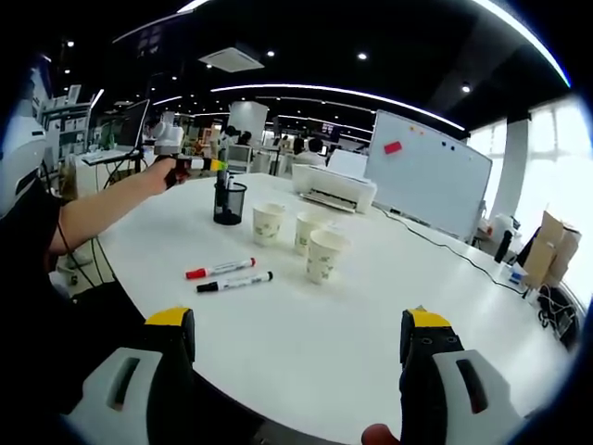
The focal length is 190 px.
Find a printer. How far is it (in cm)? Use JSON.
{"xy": [343, 192], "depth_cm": 92.5}
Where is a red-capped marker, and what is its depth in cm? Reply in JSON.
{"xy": [233, 266], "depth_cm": 33.4}
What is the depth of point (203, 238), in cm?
40.5
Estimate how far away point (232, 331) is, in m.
0.213
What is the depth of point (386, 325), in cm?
26.8
